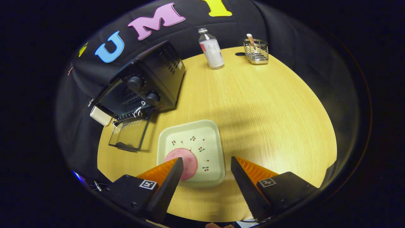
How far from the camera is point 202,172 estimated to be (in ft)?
0.57

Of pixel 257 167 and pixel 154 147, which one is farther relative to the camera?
pixel 154 147

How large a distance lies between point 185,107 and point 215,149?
0.534 feet

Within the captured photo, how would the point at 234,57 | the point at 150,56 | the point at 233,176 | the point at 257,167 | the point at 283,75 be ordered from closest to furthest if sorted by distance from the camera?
the point at 257,167, the point at 233,176, the point at 150,56, the point at 283,75, the point at 234,57

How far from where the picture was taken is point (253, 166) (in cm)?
10.4

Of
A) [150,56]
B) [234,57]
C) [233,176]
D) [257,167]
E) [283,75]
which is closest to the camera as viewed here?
[257,167]

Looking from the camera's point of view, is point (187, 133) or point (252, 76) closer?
point (187, 133)

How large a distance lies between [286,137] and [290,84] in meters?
0.19

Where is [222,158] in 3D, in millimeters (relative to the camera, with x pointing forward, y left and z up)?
(174, -30, -83)

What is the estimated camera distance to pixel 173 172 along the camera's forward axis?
0.10 m

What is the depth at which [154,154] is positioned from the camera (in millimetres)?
239

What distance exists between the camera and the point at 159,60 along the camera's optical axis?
0.21 meters

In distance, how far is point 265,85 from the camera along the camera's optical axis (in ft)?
0.77

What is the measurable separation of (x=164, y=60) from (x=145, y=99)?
5.34 inches

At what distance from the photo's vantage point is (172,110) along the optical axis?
307mm

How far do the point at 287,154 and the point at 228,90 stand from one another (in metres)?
0.23

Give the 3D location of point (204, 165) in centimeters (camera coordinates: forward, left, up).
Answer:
(18.1, 0.2, -10.5)

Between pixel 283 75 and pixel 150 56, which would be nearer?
pixel 150 56

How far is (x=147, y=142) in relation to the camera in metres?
0.27

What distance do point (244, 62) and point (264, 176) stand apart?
410 millimetres

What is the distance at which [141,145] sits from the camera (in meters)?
0.21

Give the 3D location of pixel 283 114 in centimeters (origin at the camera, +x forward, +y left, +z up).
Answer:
(17.7, -16.8, 0.8)

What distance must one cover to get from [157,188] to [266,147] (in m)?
0.18
